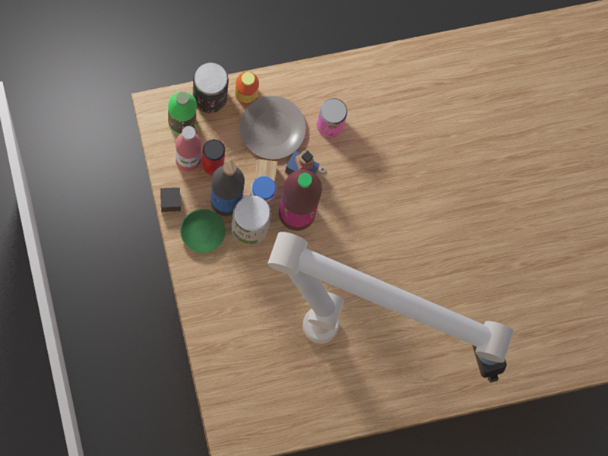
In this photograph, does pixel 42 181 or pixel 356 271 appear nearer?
pixel 356 271

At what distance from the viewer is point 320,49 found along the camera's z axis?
5.83 metres

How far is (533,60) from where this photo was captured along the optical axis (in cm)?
516.6

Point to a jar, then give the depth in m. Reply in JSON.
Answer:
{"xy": [210, 87], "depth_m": 4.941}

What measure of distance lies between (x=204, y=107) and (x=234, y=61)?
2.597 ft

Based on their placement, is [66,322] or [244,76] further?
[66,322]

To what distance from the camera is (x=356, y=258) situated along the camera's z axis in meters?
5.02

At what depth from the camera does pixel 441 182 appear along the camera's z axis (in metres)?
5.08

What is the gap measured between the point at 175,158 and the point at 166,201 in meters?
0.11

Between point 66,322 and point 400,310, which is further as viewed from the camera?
point 66,322

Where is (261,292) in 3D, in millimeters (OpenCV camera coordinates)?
(-100, 154, 4986)

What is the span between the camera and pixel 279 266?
4.38 meters

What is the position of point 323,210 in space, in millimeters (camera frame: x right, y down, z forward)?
(46, -41, 5043)

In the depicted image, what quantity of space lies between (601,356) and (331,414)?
66.0cm

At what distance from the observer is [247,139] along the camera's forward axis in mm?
5060

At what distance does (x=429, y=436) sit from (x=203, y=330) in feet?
3.00

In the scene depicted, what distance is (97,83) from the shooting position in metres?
5.77

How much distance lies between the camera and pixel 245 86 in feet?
16.39
